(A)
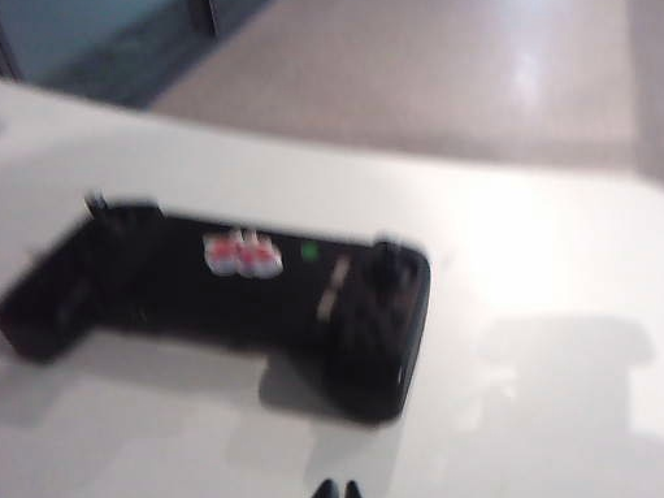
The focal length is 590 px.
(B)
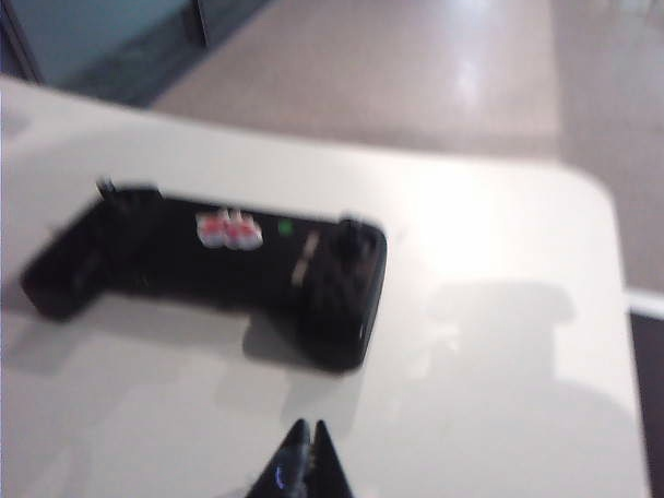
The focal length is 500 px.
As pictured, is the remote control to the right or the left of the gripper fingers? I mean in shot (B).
left
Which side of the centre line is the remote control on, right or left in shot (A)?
left
